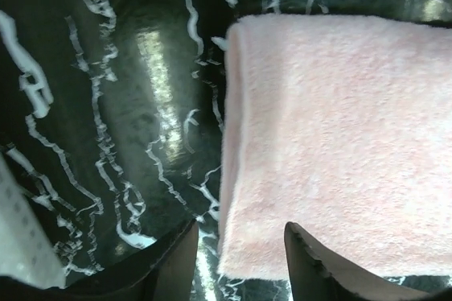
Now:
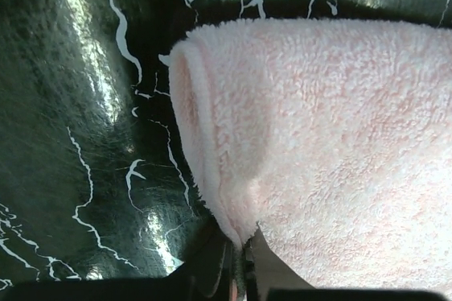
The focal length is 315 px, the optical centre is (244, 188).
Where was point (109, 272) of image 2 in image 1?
[164, 203]
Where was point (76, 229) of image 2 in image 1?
[147, 162]
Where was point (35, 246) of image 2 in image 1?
[119, 172]
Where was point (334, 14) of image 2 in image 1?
[325, 12]
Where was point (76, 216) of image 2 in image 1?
[148, 151]
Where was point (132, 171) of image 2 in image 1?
[189, 118]
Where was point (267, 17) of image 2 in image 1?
[282, 12]
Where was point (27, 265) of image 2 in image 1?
[111, 188]
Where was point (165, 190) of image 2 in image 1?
[209, 136]
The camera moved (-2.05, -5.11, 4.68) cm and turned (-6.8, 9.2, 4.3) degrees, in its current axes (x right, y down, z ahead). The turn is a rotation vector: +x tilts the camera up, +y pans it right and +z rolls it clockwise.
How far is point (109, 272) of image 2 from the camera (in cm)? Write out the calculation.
Match in image 1: (164, 203)
Lens distortion: small
Corrected for the turn = (164, 203) rotated by (6.8, -9.2, -4.3) degrees = (107, 174)
Parallax in y = 174 - 272 = -98 px
Pixels from centre = 174 - 188 = -14 px
Depth = (focal length * move down - pixels from centre * move ahead) / parallax = (315 * (-5.11) - (-14) * 4.68) / (-98) = (-1609.65 - (-65.52)) / (-98) = -1544.13 / (-98) = 15.8 cm
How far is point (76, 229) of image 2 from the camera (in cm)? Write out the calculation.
Match in image 1: (147, 162)
Lens distortion: small
Corrected for the turn = (147, 162) rotated by (6.8, -9.2, -4.3) degrees = (83, 131)
Parallax in y = 131 - 229 = -98 px
Pixels from centre = 131 - 188 = -57 px
Depth = (focal length * move down - pixels from centre * move ahead) / parallax = (315 * (-5.11) - (-57) * 4.68) / (-98) = (-1609.65 - (-266.76)) / (-98) = -1342.89 / (-98) = 13.7 cm
